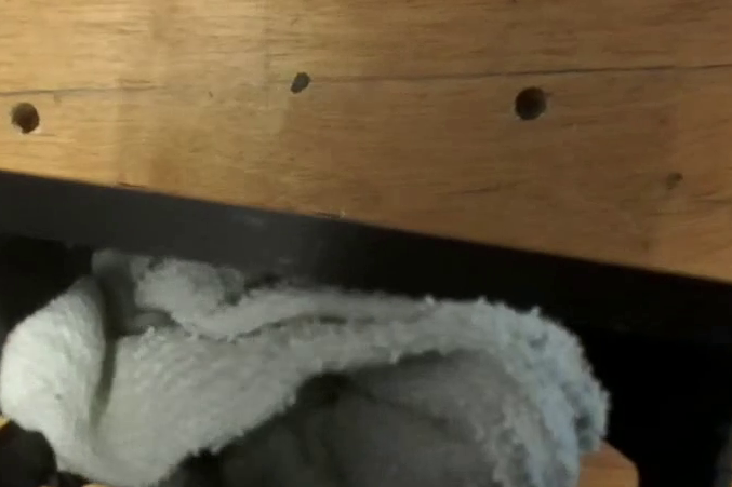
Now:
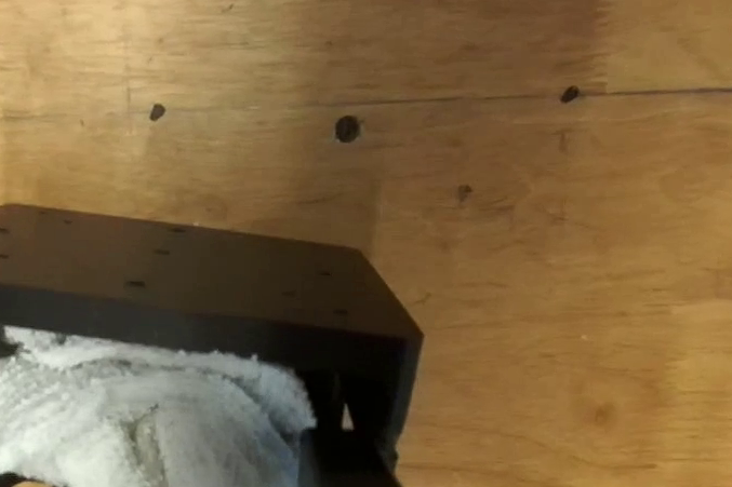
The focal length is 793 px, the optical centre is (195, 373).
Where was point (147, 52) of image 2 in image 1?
[292, 12]
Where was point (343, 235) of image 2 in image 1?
[518, 232]
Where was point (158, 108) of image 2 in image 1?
[301, 78]
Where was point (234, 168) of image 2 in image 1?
[388, 150]
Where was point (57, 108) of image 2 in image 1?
[182, 78]
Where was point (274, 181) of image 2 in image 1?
[436, 166]
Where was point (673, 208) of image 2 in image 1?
out of view
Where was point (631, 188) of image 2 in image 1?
out of view
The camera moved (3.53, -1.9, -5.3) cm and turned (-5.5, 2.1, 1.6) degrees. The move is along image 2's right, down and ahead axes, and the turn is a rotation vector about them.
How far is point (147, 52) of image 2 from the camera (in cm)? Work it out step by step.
Same point in image 1: (292, 12)
Lens distortion: small
Corrected for the turn = (292, 12) rotated by (5.5, -2.1, -1.6) degrees = (255, -85)
Shift in y = -85 - 52 = -137 px
Pixels from centre = -85 - 373 = -458 px
Depth = (focal length × move down - pixels from centre × move ahead) / shift = (793 × (-1.9) - (-458) × (-5.3)) / (-137) = (-1506.7 - 2427.4) / (-137) = -3934.1 / (-137) = 28.7 cm
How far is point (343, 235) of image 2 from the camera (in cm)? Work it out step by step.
Same point in image 1: (518, 232)
Lens distortion: small
Corrected for the turn = (518, 232) rotated by (5.5, -2.1, -1.6) degrees = (486, 146)
Shift in x = 486 - 343 = 143 px
Pixels from centre = 486 - 195 = 291 px
Depth = (focal length × move right - pixels from centre × move ahead) / shift = (793 × 3.53 - 291 × (-5.3)) / 143 = (2799.29 - (-1542.3)) / 143 = 4341.59 / 143 = 30.4 cm
